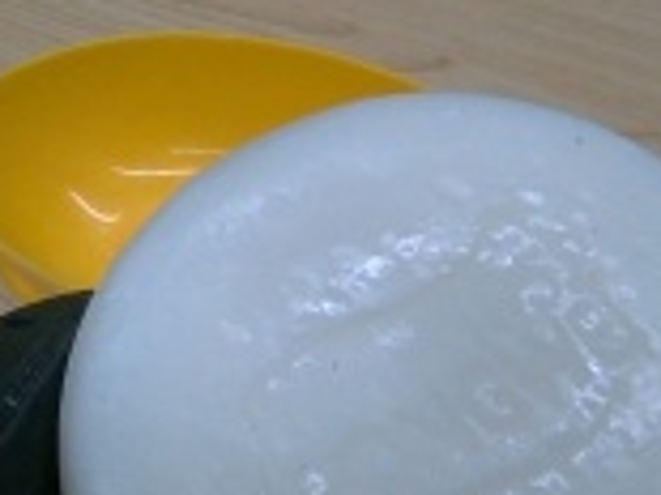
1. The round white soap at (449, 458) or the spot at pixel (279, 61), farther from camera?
spot at pixel (279, 61)
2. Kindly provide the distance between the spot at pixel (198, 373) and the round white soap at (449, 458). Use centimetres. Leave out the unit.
2
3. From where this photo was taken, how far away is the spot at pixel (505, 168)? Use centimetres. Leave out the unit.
8
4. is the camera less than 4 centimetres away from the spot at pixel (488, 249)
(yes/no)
no
